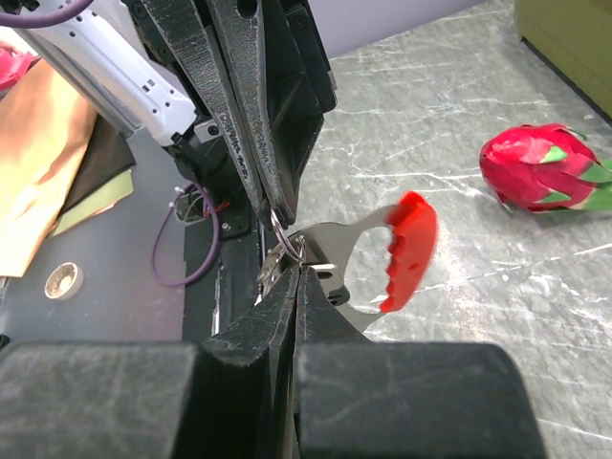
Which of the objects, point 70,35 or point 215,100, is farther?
point 70,35

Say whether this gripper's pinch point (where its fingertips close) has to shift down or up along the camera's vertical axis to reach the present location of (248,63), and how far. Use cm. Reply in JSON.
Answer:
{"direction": "up", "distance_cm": 7.9}

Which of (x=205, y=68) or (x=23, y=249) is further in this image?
(x=23, y=249)

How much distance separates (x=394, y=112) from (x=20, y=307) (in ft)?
2.334

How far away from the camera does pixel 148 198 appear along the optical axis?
0.679 metres

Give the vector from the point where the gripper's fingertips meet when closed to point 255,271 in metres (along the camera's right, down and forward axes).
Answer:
(-0.074, 0.042, 0.375)

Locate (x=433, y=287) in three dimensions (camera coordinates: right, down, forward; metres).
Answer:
(0.140, 0.070, 0.437)

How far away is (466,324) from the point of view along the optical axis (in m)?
0.404

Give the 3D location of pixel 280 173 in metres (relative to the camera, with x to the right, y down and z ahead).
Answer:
(-0.012, -0.020, 0.141)

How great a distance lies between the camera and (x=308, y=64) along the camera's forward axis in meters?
0.180

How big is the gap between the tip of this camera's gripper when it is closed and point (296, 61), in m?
0.099

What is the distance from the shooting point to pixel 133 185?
71.3cm

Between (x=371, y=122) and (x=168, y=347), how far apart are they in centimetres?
60.9

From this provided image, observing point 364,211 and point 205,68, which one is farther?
point 364,211

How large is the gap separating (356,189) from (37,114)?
74.4 cm

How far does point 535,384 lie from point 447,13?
67.0 cm

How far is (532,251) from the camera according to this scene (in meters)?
0.422

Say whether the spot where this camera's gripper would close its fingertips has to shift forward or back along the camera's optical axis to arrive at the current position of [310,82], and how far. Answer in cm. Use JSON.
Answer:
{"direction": "forward", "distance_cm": 3.4}

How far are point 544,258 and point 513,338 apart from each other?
0.099 meters

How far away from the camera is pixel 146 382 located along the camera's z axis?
32 mm

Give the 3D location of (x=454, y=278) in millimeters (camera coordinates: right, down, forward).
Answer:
(164, 59, 434)

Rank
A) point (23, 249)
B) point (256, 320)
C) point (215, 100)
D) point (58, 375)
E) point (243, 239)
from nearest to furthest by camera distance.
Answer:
point (58, 375) → point (256, 320) → point (215, 100) → point (243, 239) → point (23, 249)

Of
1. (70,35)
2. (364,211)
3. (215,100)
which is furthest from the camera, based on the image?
(364,211)

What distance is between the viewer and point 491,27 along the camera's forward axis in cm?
63.4

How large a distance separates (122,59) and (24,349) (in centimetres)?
48.8

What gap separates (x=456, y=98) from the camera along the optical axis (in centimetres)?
57.7

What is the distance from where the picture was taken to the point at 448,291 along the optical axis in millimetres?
429
